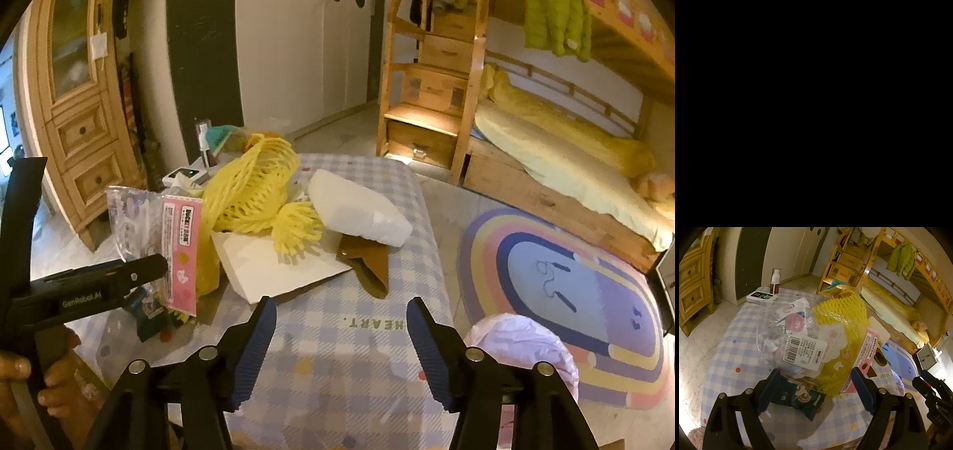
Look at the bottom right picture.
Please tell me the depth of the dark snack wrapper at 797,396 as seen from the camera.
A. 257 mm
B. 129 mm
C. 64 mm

B. 129 mm

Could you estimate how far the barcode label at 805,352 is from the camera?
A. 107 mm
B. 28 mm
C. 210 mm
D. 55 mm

A. 107 mm

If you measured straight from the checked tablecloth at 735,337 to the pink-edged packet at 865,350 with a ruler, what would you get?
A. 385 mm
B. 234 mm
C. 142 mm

B. 234 mm

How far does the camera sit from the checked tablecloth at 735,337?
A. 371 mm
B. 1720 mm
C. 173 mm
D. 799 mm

C. 173 mm

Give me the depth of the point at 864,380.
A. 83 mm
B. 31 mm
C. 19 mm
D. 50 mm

A. 83 mm

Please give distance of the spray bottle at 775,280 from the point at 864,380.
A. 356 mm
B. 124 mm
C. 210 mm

A. 356 mm

